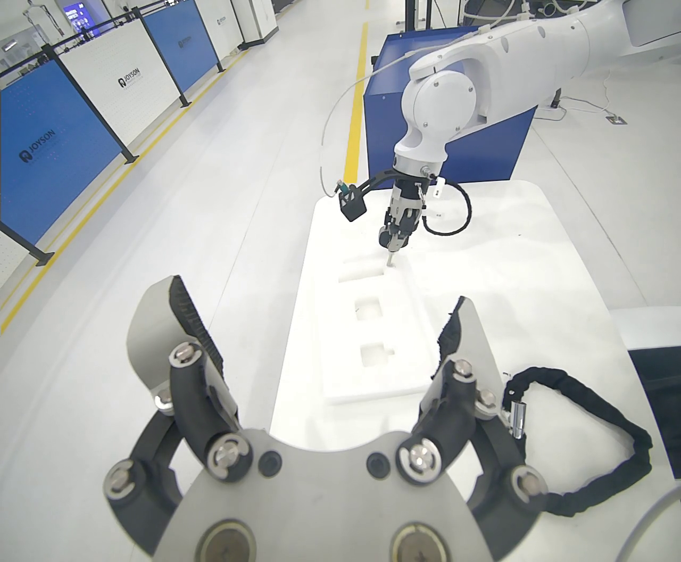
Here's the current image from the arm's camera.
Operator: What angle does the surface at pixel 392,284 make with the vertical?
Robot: 86 degrees
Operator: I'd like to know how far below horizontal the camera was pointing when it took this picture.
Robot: 52 degrees
